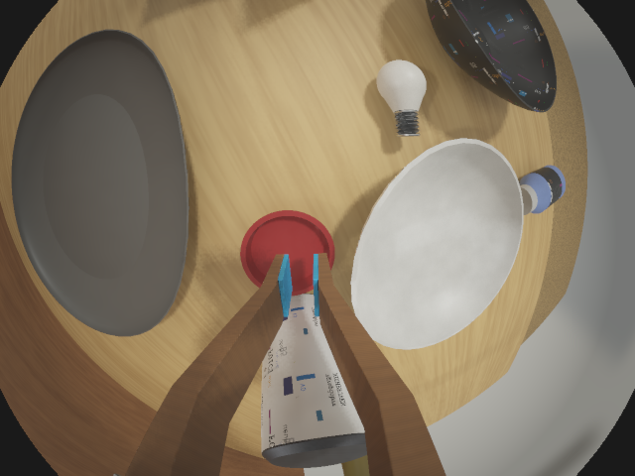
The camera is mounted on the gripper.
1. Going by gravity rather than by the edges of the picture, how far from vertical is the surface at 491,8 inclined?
38 deg
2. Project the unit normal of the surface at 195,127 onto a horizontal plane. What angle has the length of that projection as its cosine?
90 deg
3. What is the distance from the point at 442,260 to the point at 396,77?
158 mm
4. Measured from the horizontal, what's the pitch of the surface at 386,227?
29 deg
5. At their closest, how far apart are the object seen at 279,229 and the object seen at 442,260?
17 mm
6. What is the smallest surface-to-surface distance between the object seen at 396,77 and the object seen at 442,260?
13 mm
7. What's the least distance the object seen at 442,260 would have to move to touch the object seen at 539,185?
30 mm
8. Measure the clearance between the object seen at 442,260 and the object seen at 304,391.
13 mm
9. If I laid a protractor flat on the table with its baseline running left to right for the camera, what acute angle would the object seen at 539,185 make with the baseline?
19 deg
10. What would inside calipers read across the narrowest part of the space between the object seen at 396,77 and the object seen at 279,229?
77 mm
